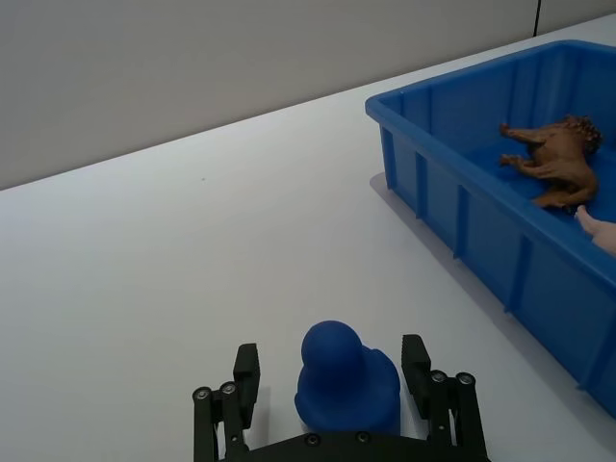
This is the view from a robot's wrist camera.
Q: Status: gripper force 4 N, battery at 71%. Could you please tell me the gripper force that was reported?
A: 4 N
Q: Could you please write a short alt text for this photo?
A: A black gripper points down at a white surface, with a toy-filled bin off to one side.
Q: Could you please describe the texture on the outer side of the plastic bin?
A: Evenly spaced vertical ridges
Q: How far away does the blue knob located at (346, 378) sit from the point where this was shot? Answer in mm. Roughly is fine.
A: Approx. 139mm
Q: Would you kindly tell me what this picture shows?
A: It shows a gripper's two black fingers around a rounded blue object on a white tabletop, near a blue plastic bin holding a brown toy animal and part of a pale pink object.
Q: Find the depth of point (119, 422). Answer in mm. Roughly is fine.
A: Approx. 177mm
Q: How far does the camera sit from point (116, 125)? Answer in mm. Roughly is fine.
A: Approx. 463mm
